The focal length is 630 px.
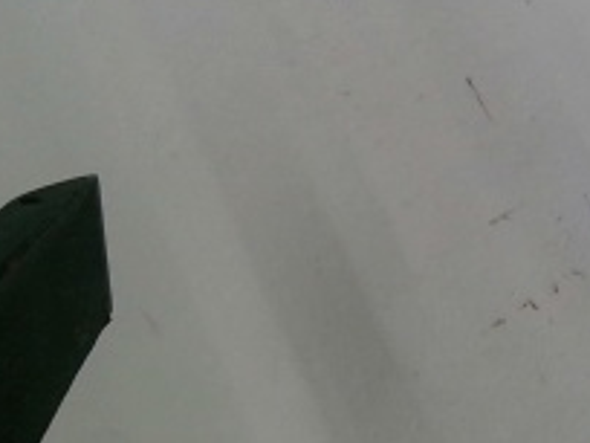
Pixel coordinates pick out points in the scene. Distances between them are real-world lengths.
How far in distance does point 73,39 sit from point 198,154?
0.190 ft

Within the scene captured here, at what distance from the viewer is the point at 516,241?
0.193m

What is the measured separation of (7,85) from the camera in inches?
8.10

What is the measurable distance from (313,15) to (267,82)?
2.7cm

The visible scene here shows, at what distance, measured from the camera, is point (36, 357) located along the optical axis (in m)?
0.079

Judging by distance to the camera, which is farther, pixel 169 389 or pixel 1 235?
pixel 169 389

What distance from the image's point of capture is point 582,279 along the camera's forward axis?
0.627 ft

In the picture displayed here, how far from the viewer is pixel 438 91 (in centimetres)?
19.9

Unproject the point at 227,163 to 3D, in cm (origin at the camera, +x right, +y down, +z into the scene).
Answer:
(-2.1, -1.9, 20.0)

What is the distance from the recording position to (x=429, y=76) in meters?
0.199

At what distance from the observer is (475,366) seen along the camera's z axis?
0.625ft

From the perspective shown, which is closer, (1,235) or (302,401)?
(1,235)

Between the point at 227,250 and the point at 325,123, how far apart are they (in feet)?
0.166

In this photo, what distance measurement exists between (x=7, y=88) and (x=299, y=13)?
99 millimetres

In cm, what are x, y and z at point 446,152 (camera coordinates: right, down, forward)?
(4.8, -2.2, 19.7)

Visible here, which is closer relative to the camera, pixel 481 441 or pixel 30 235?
pixel 30 235

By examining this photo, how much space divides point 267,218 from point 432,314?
58mm

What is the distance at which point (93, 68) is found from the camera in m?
0.205

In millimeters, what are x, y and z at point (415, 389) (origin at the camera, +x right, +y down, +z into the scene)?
(36, 50, 191)

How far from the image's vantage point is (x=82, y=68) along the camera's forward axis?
0.672 feet
